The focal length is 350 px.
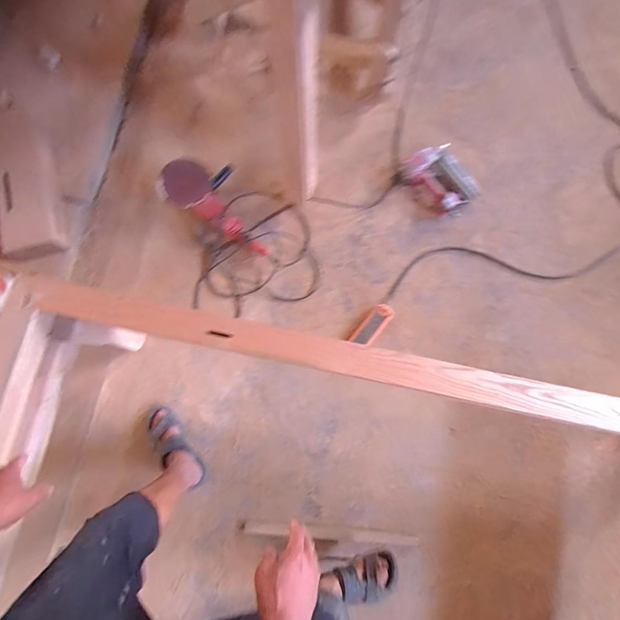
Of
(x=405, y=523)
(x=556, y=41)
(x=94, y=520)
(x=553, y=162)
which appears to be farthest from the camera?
(x=556, y=41)

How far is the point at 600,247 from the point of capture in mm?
1333

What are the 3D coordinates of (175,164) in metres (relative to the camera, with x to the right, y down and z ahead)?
(-0.493, -0.532, 1.280)

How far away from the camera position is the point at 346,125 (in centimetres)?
152.0

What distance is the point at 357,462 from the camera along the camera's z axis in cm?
118.1

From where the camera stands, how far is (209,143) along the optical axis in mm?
1510

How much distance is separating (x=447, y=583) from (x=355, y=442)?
0.514m

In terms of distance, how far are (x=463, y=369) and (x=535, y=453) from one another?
71.8 cm

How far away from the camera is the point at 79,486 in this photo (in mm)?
1142

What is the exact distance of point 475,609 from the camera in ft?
3.596

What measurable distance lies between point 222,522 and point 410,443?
2.209 ft

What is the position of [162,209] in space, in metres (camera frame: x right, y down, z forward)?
(-0.555, -0.379, 1.320)

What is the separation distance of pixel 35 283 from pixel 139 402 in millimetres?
539

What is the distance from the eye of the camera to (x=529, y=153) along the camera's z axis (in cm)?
142.9

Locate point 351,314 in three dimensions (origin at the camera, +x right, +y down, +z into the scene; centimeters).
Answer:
(14.9, 1.7, 125.5)

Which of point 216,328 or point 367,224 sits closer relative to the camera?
point 216,328

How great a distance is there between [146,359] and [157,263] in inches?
14.79

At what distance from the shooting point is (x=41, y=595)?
1.692 feet

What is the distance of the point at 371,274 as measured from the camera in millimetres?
1307

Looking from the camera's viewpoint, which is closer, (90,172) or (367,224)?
(367,224)

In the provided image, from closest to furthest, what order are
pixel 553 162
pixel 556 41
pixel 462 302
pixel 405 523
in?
pixel 405 523
pixel 462 302
pixel 553 162
pixel 556 41

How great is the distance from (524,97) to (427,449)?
4.895 ft

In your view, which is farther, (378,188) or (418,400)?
(378,188)
